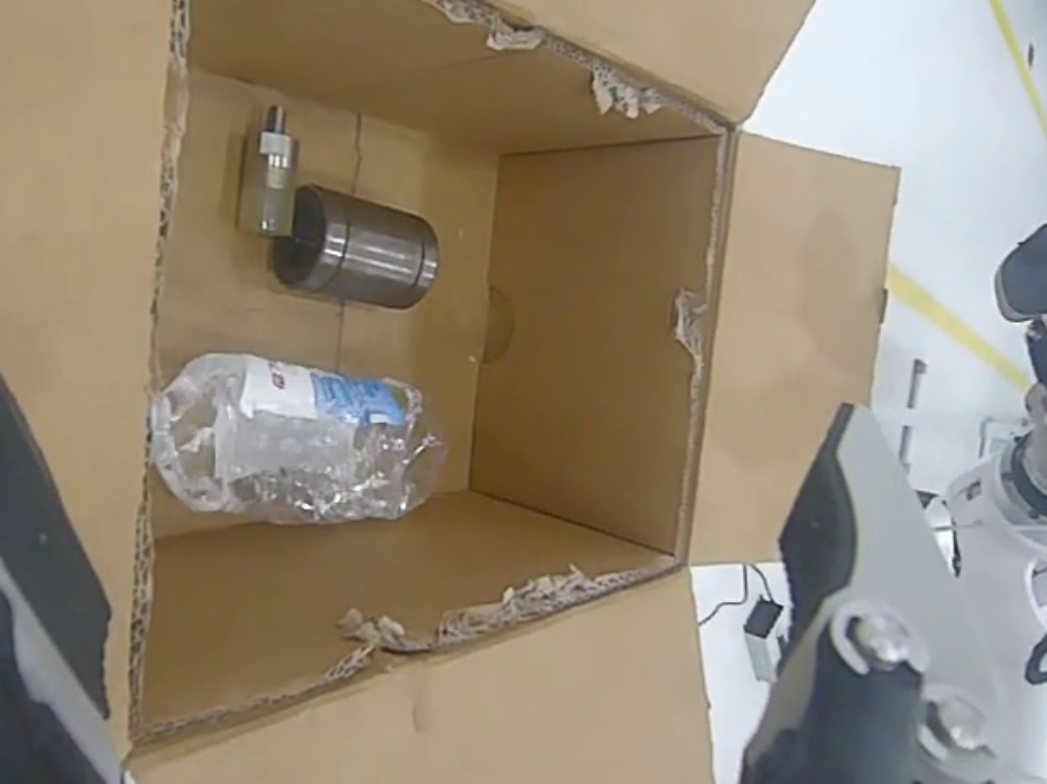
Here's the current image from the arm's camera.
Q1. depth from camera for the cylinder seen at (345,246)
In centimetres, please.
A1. 38.8 centimetres

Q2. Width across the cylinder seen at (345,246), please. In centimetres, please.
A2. 4.9 centimetres

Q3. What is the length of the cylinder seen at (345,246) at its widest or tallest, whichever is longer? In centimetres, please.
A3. 7.7 centimetres

